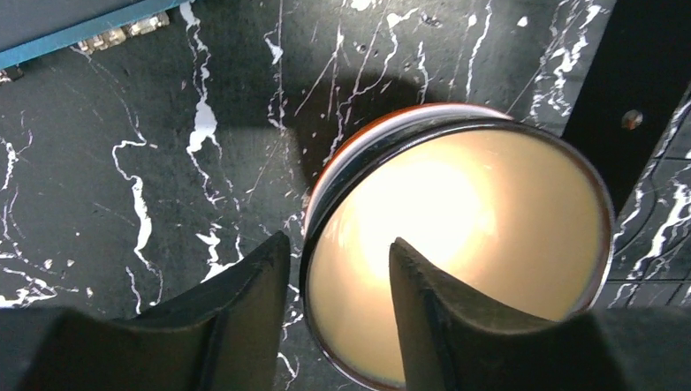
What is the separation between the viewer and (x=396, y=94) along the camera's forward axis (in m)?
0.20

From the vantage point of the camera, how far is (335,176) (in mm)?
143

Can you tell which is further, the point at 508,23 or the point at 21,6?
the point at 508,23

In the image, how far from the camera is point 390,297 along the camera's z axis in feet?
0.59

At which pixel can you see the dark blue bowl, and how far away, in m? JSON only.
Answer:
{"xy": [471, 237], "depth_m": 0.179}

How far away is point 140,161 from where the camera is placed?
0.648 feet

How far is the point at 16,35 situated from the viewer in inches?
5.01

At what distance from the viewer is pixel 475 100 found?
8.14 inches

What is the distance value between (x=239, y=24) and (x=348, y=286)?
0.417 ft

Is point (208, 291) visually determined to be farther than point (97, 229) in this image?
No

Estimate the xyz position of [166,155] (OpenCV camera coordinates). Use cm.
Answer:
(-9.3, -2.1, 19.8)

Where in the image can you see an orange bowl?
(409, 110)

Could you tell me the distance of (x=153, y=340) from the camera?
0.147 ft

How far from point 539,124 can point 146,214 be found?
230 millimetres

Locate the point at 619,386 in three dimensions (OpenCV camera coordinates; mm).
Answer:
(23, 16, 32)

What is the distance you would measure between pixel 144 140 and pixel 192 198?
39 mm

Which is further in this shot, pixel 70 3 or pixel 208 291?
pixel 70 3

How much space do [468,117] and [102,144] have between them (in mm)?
175

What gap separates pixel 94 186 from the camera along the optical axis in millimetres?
201
